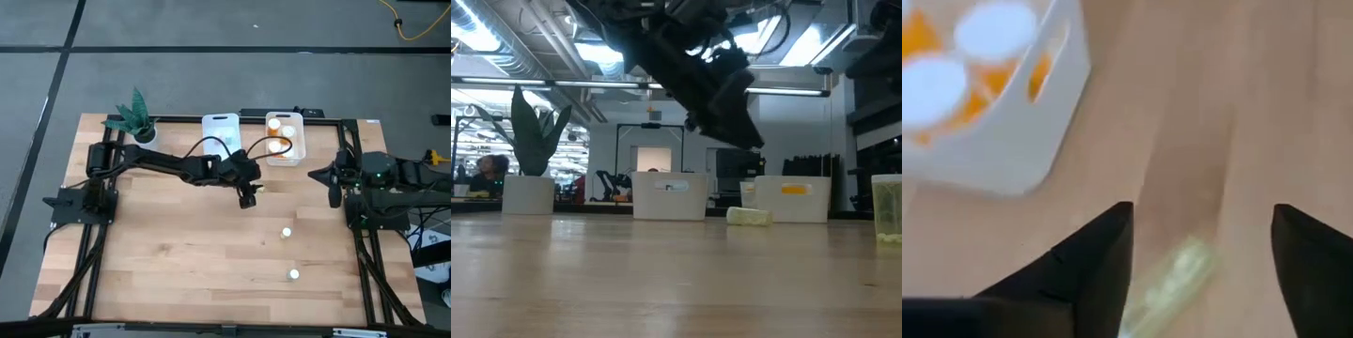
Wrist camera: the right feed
how much further does the gripper need to advance to be level with the small pale bottle at x=1164, y=282
Measure in centimeters.
approx. 7.9 centimeters
If the end effector should aim straight at the small pale bottle at x=1164, y=282, what in-plane move is needed, in centimeters?
1.2 centimeters to the left, 7.9 centimeters down
